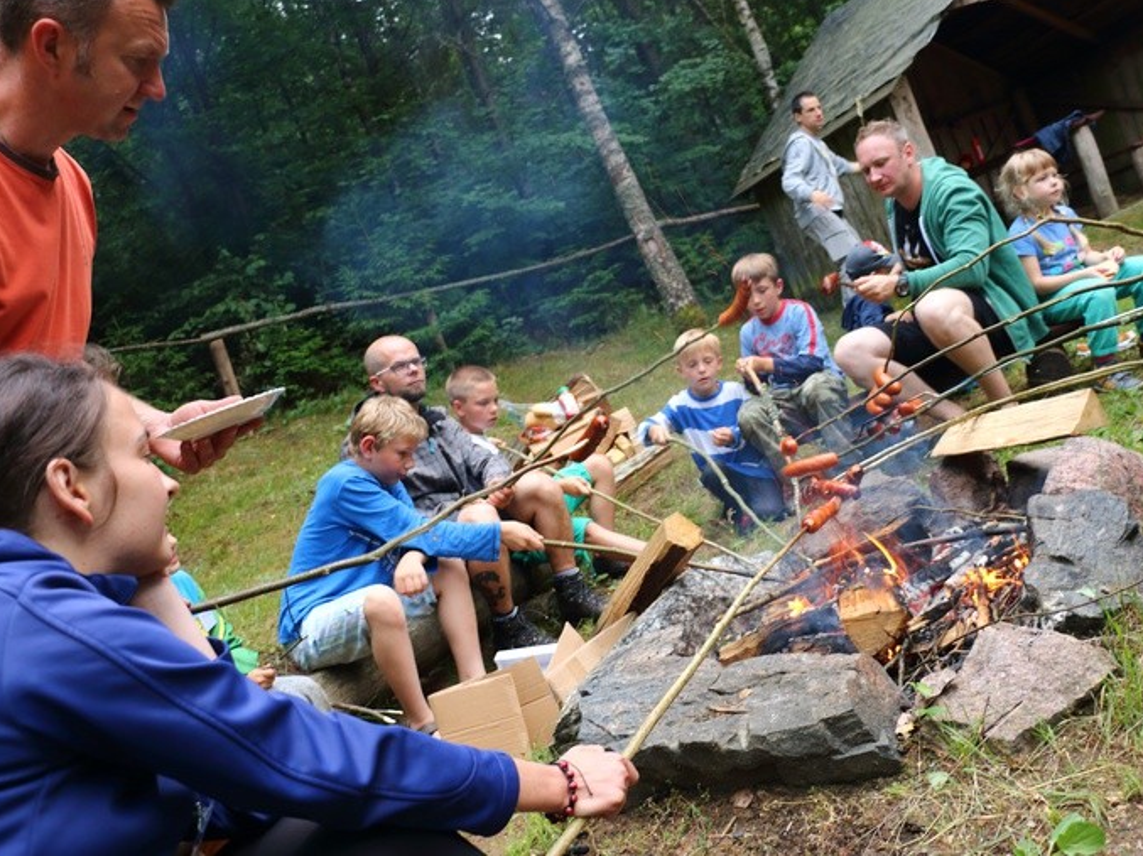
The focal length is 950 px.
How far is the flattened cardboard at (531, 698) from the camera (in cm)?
341.0
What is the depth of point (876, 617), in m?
2.846
